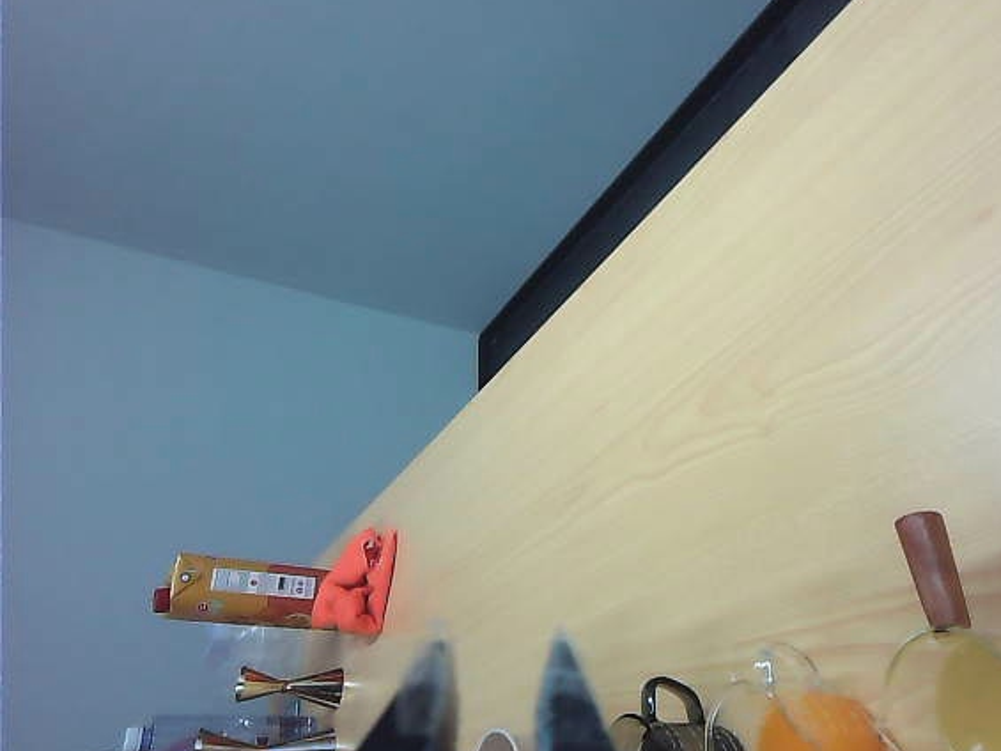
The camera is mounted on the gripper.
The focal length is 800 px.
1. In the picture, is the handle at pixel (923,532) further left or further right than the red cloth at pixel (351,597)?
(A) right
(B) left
A
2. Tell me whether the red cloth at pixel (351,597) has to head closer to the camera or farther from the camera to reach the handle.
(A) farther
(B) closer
B
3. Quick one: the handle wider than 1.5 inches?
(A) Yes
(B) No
B
